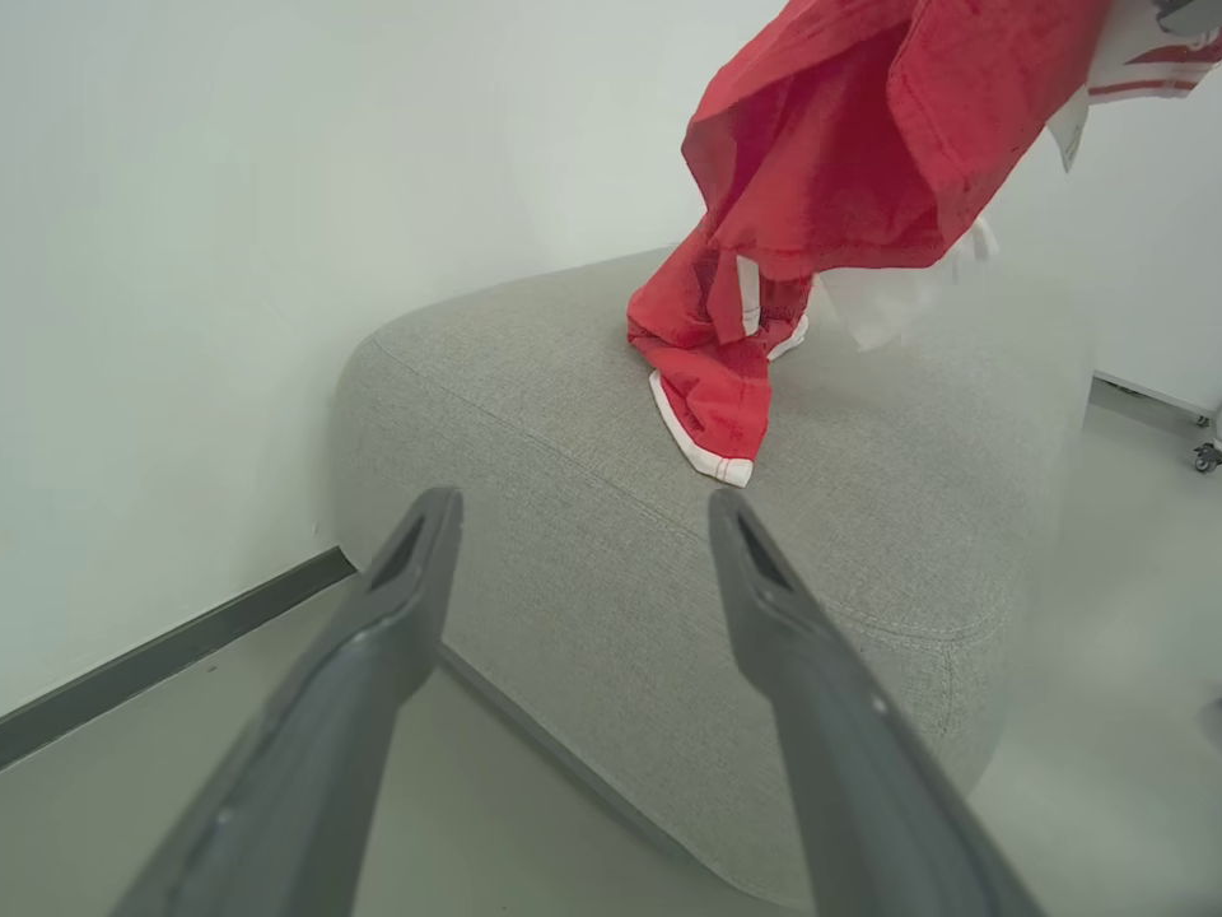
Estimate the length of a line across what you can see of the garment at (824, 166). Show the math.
Actual span ≈ 15.2 cm
Opposite edges: (718, 72), (932, 263)
Apparent span = √((932 − 718)² + (263 − 72)²) = 287 px
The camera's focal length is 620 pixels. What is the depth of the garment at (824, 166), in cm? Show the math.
Depth = focal length × actual span ÷ apparent span = 620 × 15.2 ÷ 287 = 32.8 cm
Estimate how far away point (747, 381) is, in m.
0.42
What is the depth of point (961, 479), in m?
0.43
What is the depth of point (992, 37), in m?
0.26
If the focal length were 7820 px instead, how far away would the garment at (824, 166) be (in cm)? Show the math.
Depth = focal length × actual span ÷ apparent span = 7820 × 15.2 ÷ 287 = 414.2 cm
